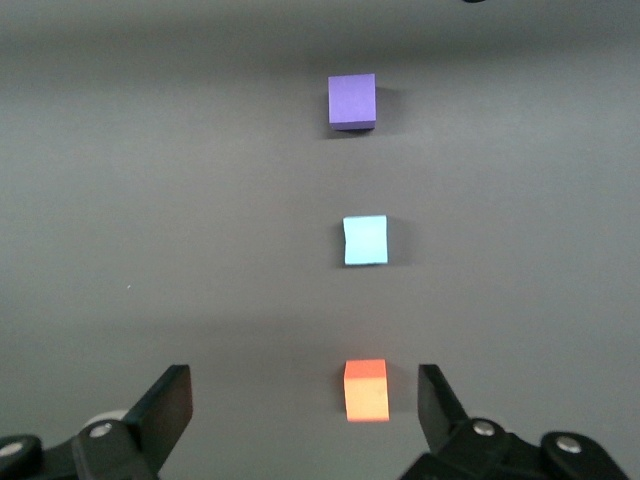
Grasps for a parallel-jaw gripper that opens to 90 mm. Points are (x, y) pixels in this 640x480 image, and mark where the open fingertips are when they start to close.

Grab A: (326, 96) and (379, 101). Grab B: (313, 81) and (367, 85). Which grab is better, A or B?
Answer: A

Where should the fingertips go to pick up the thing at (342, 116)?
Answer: [[323, 106], [382, 102]]

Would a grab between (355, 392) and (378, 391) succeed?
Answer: No

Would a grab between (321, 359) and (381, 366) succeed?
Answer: No

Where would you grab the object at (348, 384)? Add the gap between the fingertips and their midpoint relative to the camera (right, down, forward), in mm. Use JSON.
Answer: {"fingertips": [[340, 389], [393, 388]], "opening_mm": 80, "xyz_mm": [66, 221, 580]}

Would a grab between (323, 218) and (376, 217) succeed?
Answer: No

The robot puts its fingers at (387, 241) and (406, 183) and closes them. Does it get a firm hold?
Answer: No

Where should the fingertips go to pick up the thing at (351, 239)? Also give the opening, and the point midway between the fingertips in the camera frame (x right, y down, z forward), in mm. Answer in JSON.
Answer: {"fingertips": [[340, 239], [392, 236]], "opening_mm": 77, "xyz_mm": [64, -5, 572]}

